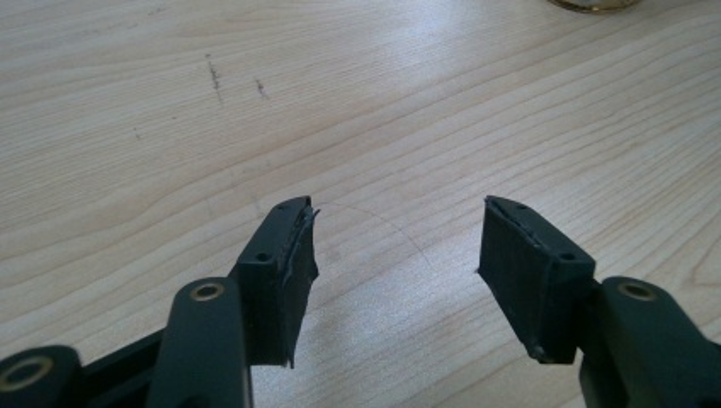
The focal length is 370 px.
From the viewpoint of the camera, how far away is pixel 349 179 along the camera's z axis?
0.533ft

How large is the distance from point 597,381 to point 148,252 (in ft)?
0.500

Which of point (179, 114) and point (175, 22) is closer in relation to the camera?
point (179, 114)

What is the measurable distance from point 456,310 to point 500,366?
0.023 meters

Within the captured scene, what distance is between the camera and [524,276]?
0.259 feet

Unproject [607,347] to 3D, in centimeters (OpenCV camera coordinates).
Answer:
(4.2, 2.4, 6.2)

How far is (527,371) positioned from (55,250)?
18.6cm

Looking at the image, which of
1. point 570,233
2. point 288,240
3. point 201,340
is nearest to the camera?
point 201,340

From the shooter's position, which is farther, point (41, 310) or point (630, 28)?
point (630, 28)

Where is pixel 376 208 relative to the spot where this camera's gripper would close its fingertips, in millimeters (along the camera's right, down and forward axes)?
(-3, -6, 41)

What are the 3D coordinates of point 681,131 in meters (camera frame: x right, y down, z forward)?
(0.150, -0.034, 0.171)

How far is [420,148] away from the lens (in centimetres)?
17.0

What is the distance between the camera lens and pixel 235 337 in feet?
0.190

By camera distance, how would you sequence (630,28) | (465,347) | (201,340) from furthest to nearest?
(630,28) → (465,347) → (201,340)

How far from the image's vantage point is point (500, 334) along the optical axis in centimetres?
12.9

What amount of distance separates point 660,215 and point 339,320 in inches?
5.40

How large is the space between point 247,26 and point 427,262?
17.4 cm

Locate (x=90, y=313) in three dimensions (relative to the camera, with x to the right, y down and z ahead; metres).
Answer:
(-0.101, 0.041, 0.136)

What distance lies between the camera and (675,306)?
61 mm

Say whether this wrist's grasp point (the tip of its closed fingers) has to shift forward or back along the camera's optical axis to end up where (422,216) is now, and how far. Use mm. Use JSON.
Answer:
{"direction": "forward", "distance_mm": 39}

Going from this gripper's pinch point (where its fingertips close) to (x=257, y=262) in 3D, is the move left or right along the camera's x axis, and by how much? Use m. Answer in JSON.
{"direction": "left", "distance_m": 0.030}

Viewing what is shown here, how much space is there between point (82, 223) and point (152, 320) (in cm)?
5.7

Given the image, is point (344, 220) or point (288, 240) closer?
point (288, 240)

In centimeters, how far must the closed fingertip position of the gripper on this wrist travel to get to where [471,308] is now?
4.8

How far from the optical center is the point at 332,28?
0.700ft

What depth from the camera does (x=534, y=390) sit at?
0.120 meters

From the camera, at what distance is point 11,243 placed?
0.151 m
